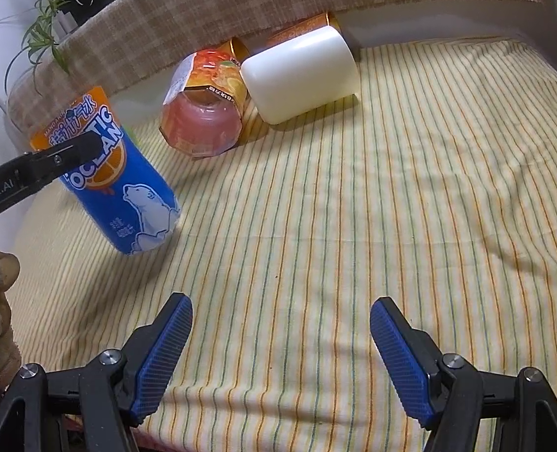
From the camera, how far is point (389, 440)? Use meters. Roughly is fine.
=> about 0.11 m
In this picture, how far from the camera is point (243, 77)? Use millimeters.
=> about 241 mm
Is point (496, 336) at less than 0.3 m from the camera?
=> yes
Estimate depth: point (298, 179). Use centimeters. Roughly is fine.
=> about 23 cm
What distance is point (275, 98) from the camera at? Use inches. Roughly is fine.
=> about 10 in
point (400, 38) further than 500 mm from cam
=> no
